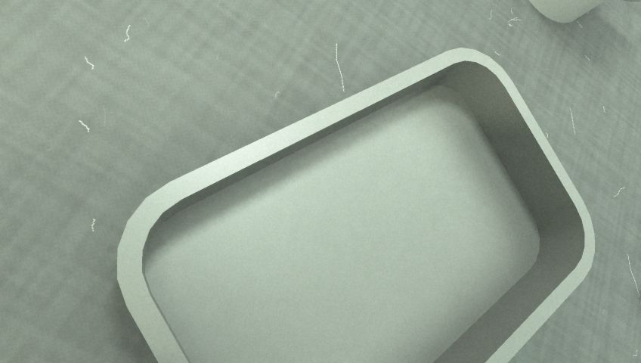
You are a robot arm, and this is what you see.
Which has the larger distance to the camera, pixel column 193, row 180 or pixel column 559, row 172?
pixel column 559, row 172
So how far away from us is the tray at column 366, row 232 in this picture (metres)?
0.200 m
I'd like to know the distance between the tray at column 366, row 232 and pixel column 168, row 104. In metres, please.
0.111 m
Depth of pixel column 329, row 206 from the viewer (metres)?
0.196 m
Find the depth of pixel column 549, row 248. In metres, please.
0.233 m
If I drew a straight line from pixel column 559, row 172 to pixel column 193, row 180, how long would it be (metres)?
0.192 m
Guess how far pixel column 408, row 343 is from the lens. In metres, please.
0.194 m
